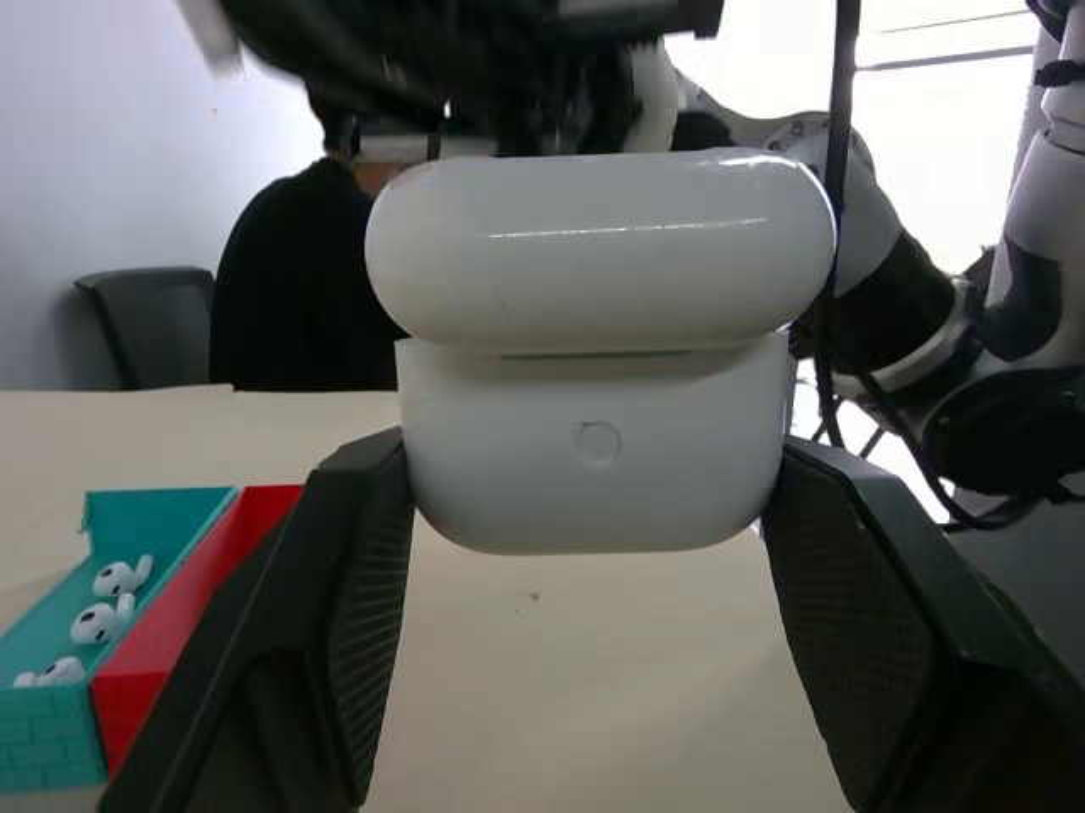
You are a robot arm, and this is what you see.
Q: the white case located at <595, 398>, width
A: 4.9 centimetres
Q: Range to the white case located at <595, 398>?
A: 8.2 centimetres
